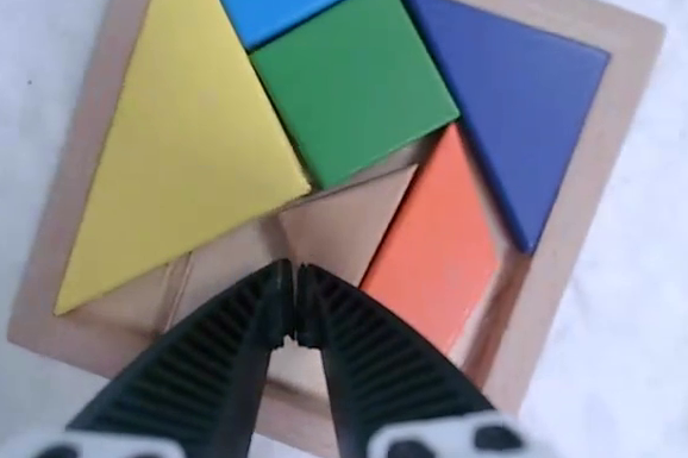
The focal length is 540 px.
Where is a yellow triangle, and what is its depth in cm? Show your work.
Pixel: (196, 161)
Edge pixels: (114, 116), (303, 175)
Size in the image = √((303 − 114)² + (175 − 116)²) = 198 px
Physical size ≈ 4.6 cm
Depth = focal length × physical size / size in the image = 540 × 4.6 / 198 = 12.5 cm
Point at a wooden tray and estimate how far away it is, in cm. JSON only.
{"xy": [500, 355], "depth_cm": 12.4}
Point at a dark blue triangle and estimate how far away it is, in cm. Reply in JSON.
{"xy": [521, 81], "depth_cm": 12.0}
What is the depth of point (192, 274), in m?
0.134
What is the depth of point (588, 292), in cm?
13.3
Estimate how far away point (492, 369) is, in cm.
12.5
